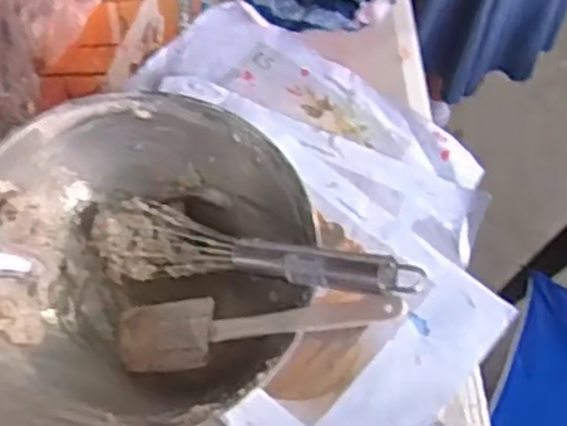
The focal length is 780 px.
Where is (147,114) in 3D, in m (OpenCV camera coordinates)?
(-0.100, -0.072, 0.571)

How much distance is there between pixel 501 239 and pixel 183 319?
98.1 cm

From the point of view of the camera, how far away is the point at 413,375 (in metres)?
0.560

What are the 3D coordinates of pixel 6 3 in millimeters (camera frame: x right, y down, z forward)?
(-238, -180, 663)

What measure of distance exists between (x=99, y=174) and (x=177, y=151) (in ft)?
0.200

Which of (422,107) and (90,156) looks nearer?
(90,156)

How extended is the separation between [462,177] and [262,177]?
179mm

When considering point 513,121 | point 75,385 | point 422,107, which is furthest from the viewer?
point 513,121

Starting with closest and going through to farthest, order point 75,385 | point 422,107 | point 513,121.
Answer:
1. point 75,385
2. point 422,107
3. point 513,121

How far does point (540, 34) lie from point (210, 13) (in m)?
0.595

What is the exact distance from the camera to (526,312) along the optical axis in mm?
832

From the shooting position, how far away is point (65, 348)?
56.4 cm

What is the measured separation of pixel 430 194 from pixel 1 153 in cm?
33.2

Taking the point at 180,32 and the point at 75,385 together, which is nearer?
the point at 75,385

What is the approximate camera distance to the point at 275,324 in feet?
1.674

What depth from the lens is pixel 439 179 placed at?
64.2 centimetres

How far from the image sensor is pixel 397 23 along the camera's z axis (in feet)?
2.337

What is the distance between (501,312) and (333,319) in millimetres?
165

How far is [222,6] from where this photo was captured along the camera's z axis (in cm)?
71.3

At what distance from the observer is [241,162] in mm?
573

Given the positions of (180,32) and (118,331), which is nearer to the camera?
(118,331)

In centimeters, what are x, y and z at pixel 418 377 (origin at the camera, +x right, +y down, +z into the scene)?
(9.5, 11.6, 56.1)

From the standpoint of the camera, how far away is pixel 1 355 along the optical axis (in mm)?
522
